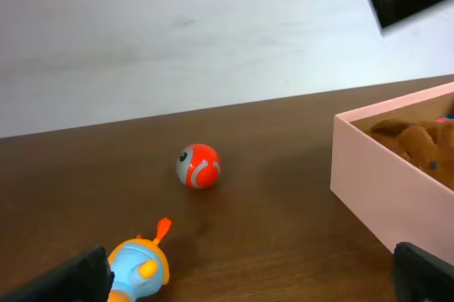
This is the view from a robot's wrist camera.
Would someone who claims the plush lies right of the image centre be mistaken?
No

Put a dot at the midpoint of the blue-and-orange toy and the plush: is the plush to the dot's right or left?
Right

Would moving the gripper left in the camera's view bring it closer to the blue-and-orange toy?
Yes

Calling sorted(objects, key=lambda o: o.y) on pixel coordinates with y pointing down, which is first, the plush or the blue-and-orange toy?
The plush

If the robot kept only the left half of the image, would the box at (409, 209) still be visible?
No

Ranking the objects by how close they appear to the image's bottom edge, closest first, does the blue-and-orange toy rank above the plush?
Yes

